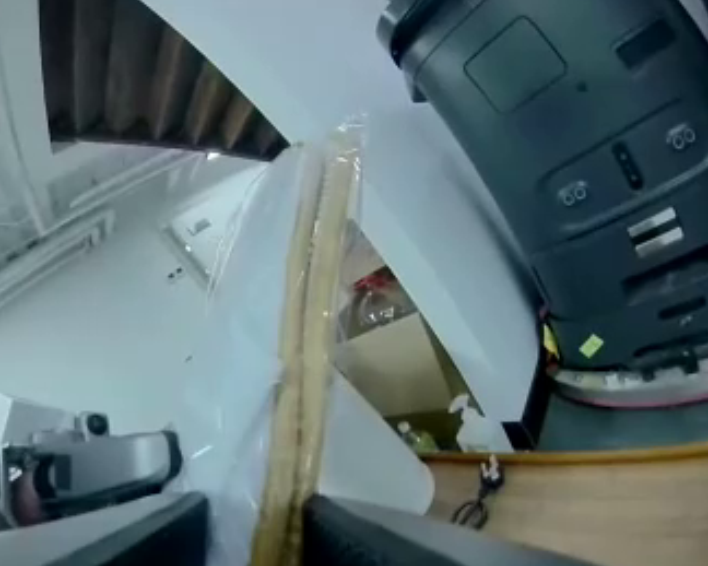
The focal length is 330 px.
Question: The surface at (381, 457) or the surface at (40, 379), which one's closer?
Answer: surface at (381, 457)

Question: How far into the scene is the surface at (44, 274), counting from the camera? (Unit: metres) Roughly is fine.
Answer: 2.3

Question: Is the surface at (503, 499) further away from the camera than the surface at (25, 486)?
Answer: yes

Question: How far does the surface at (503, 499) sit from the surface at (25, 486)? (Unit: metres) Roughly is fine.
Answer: 0.5

